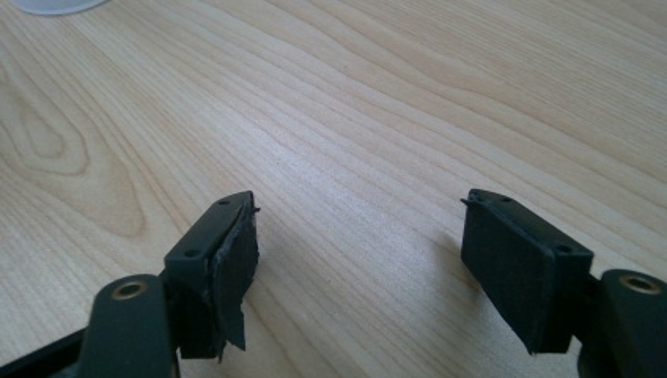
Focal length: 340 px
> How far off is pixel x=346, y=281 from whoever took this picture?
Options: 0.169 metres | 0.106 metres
0.106 metres
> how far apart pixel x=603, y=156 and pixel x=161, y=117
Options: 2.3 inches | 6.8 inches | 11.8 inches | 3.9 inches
6.8 inches
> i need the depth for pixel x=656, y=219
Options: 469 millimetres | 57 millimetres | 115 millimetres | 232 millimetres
115 millimetres
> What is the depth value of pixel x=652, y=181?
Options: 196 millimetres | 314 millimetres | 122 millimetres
122 millimetres
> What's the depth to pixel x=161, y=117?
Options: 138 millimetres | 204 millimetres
138 millimetres
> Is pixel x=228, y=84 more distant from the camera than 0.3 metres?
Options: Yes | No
No
